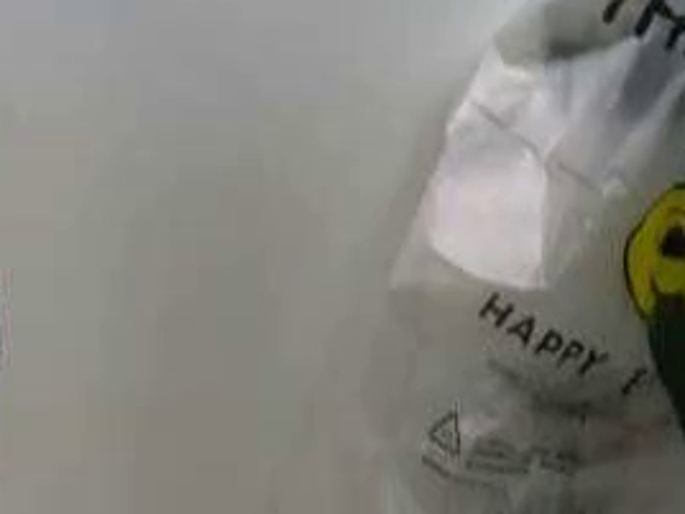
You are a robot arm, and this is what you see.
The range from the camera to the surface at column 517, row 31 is 46 centimetres.
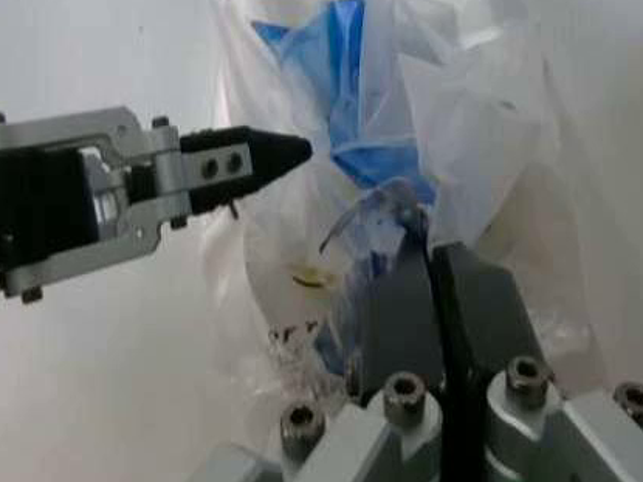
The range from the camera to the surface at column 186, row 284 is 48 centimetres.
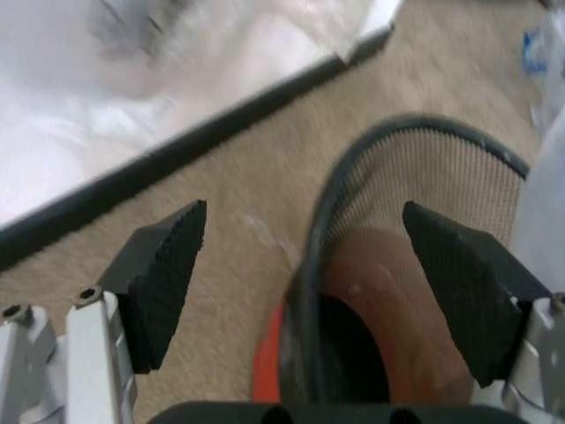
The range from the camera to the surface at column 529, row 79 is 85 centimetres.
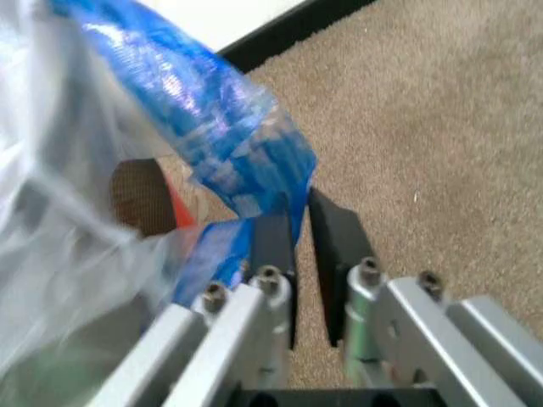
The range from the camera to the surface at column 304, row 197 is 13 centimetres.
